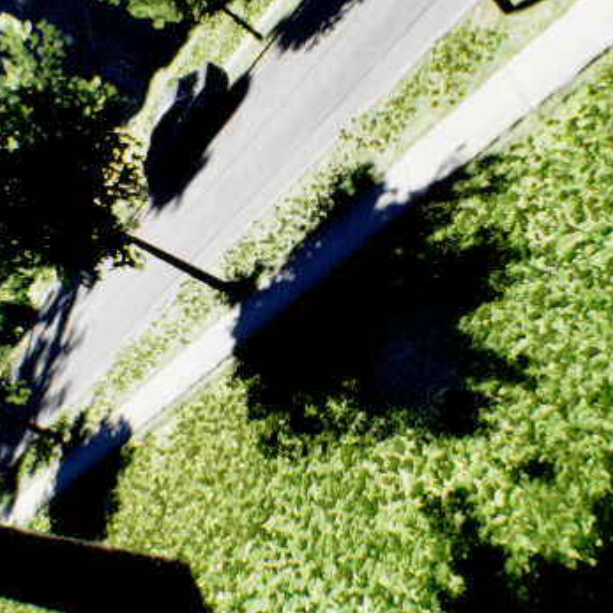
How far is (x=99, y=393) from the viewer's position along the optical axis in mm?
14888

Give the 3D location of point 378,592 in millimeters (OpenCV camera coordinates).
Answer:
(567, 2235, 4581)

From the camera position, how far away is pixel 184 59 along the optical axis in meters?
28.1

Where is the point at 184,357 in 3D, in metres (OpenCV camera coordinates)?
(-2.43, 0.98, 11.31)

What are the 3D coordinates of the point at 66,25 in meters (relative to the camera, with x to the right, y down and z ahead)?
(-15.19, -17.82, 34.68)

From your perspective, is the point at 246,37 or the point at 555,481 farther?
the point at 246,37

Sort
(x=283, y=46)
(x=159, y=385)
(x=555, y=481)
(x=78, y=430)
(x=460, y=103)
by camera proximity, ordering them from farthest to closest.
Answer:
(x=283, y=46) > (x=78, y=430) > (x=159, y=385) > (x=460, y=103) > (x=555, y=481)

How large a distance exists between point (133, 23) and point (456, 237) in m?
32.7

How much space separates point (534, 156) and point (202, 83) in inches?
557

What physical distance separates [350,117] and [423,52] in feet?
6.10

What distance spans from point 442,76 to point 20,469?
17.0 meters

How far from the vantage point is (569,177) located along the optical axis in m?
5.31

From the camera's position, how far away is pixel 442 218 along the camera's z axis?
6.69m

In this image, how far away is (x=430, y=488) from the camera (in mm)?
4782

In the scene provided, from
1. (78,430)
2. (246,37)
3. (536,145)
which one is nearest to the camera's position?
(536,145)

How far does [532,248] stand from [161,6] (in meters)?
16.4

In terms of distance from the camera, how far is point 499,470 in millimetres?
4255

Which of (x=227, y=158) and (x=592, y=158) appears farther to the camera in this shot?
(x=227, y=158)

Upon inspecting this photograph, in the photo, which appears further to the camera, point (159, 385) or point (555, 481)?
point (159, 385)

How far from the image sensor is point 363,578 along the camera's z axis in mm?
4812

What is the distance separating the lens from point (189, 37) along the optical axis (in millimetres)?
28375

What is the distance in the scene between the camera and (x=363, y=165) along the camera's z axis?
350 inches

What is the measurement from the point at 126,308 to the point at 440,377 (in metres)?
13.6
